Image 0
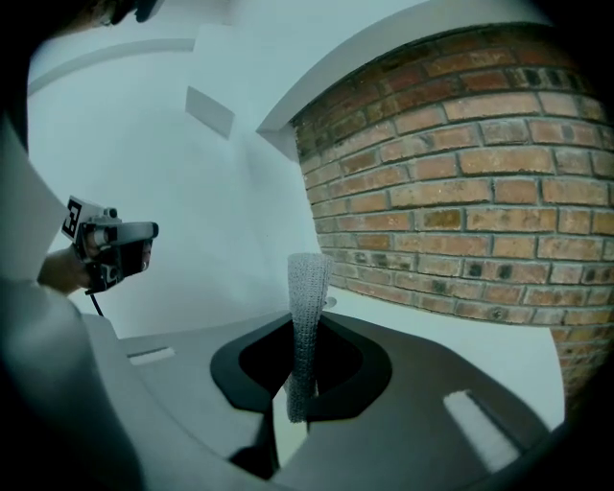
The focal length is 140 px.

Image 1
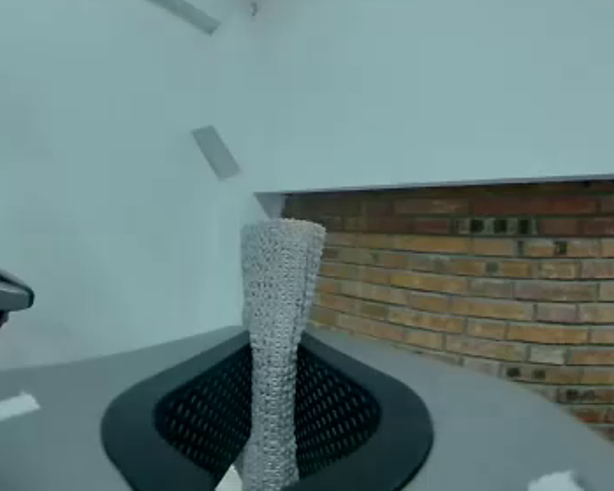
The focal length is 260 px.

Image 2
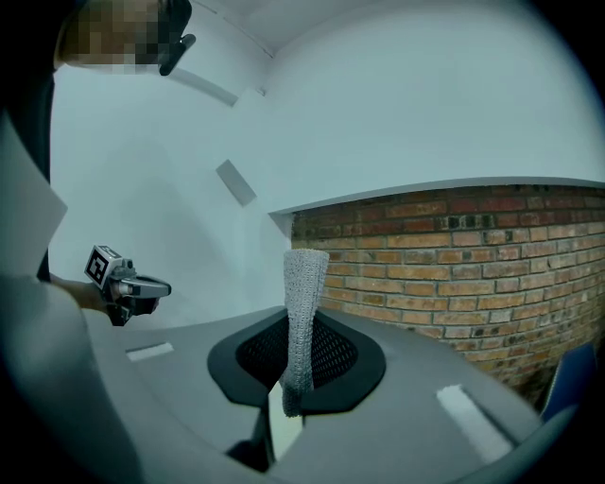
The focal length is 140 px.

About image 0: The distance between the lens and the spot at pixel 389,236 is 363 millimetres.
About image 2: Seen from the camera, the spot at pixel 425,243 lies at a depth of 411 millimetres.
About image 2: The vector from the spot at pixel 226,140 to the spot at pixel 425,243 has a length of 1030 millimetres.
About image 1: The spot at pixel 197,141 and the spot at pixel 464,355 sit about 1148 millimetres from each other.
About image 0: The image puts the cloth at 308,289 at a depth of 89 millimetres.
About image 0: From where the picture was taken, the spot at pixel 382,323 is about 350 millimetres away.
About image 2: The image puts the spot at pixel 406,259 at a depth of 449 millimetres.
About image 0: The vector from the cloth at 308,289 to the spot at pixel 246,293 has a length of 464 millimetres.
